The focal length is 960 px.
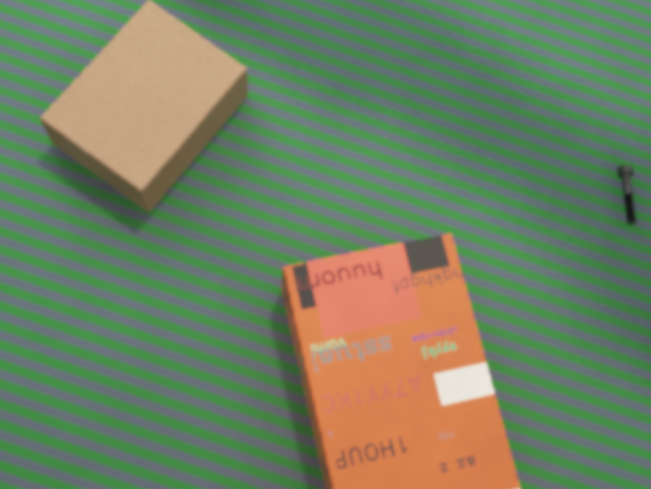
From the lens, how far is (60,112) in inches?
18.49

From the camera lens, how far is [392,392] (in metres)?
0.430

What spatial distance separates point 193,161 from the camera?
1.641ft

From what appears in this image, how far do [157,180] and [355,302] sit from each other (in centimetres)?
11.5

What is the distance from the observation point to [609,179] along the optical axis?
51.3 cm

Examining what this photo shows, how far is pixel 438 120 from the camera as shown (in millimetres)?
516

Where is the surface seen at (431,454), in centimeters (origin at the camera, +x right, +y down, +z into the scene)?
(4.7, 9.3, 42.3)

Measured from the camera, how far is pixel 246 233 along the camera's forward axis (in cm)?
49.0

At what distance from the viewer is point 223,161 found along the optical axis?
0.501 metres

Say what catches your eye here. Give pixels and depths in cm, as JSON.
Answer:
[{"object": "box", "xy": [411, 445], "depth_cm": 42.3}]

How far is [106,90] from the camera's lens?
1.556 feet

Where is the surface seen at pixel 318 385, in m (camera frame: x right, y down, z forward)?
(-0.003, 0.063, 0.429)
